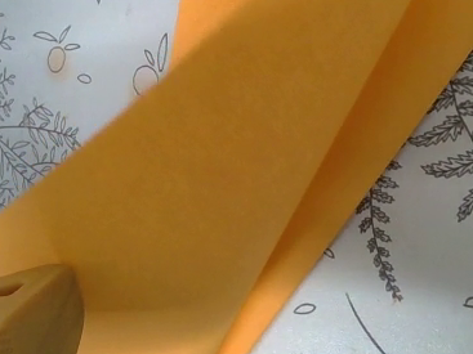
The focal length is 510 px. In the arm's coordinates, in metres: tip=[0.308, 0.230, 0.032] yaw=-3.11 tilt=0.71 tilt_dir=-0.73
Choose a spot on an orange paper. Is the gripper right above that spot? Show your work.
Orange paper: at (192, 215)
Going straight down, the gripper lands at: (334, 262)
Offset right in the picture ≈ -0.015 m
Offset up in the picture ≈ 0.013 m
Picture right, in the arm's axes = (cos(yaw), sin(yaw)) = (cos(-3.11), sin(-3.11)) = (-1.000, -0.032)
Picture up, in the arm's axes = (-sin(yaw), cos(yaw)) = (0.032, -1.000)
Move = offset right * picture right + offset up * picture up = -0.015 * (-1.000, -0.032) + 0.013 * (0.032, -1.000) = (0.015, -0.013) m
Goal = tip + move = (0.308, 0.230) + (0.015, -0.013) = (0.323, 0.217) m
Distance to move = sqrt(0.015^2 + (-0.013)^2) = 0.01985 m
Lined up (within 0.02 m)? 0.01985 < 0.02, so yes
